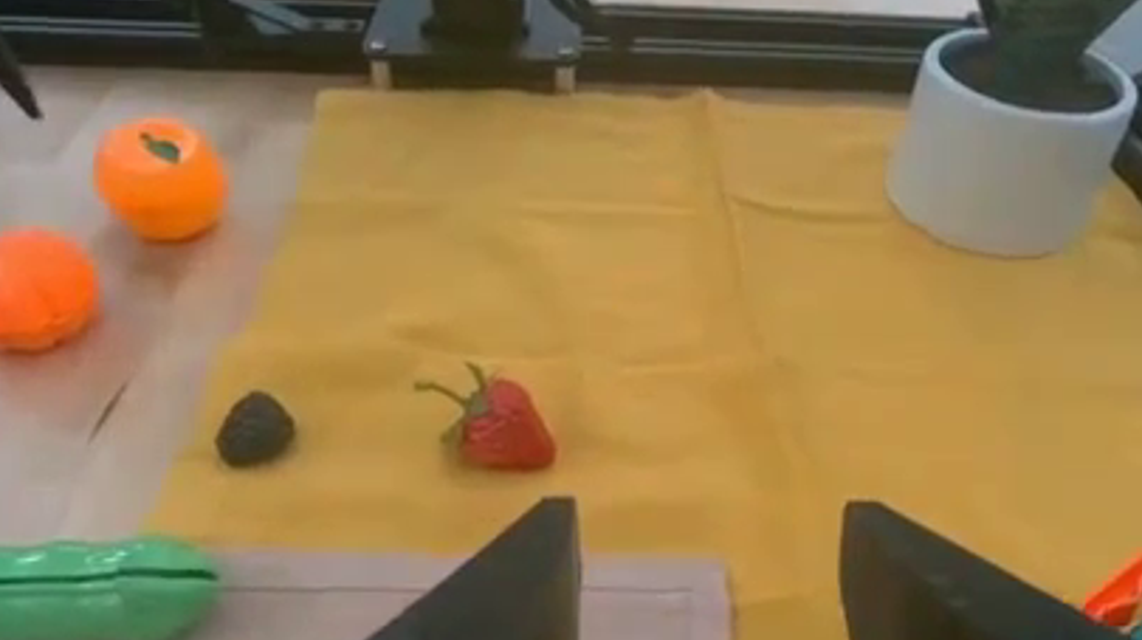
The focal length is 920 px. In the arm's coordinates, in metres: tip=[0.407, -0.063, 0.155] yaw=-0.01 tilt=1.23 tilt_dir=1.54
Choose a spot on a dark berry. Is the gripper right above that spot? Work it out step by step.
Dark berry: at (252, 427)
Spot straight below the gripper: below the image
Offset right in the image: about -0.126 m
Offset up in the image: about 0.170 m
Image right, in the arm's axes = (cos(yaw), sin(yaw)) = (cos(-0.01), sin(-0.01)) = (1.000, -0.010)
Image up, in the arm's axes = (-sin(yaw), cos(yaw)) = (0.010, 1.000)
Move = offset right * image right + offset up * image up = -0.126 * (1.000, -0.010) + 0.170 * (0.010, 1.000) = (-0.124, 0.171) m
Goal = tip + move = (0.407, -0.063) + (-0.124, 0.171) = (0.283, 0.108) m
Distance to move = sqrt((-0.124)^2 + 0.171^2) = 0.211 m
Lined up (within 0.02 m)? 0.211 >= 0.02, so no
